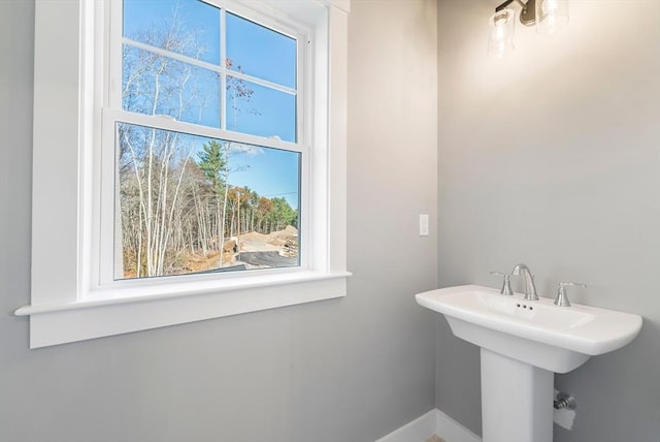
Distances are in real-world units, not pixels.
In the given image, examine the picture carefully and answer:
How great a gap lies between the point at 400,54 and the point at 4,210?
5.41 ft

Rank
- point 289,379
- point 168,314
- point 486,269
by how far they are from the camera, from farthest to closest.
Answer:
1. point 486,269
2. point 289,379
3. point 168,314

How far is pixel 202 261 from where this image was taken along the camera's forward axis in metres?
1.13

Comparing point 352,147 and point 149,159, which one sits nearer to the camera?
point 149,159

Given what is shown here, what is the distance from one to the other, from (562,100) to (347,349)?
140 cm

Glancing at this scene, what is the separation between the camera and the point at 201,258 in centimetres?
112

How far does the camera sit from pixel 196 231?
3.65ft

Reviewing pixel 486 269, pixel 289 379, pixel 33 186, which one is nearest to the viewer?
pixel 33 186

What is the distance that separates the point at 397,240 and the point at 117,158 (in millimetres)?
1223

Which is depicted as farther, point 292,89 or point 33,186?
point 292,89

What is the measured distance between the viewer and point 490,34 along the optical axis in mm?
1315

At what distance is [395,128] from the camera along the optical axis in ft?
4.93

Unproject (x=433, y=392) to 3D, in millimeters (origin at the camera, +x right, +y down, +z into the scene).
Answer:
(595, 985, 1678)

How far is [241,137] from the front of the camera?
46.3 inches

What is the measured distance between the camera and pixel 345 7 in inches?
51.6

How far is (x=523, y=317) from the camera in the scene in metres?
1.16

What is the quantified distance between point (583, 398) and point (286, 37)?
77.0 inches

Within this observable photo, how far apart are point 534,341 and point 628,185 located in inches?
26.1

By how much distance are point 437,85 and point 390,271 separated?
1.09 meters

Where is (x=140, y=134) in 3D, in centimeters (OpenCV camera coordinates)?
(-65, -30, 101)

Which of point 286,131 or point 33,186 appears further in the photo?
point 286,131

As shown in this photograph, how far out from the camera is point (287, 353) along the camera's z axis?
1.17m

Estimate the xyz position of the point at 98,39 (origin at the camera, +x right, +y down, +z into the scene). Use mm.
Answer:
(-736, -576, 930)
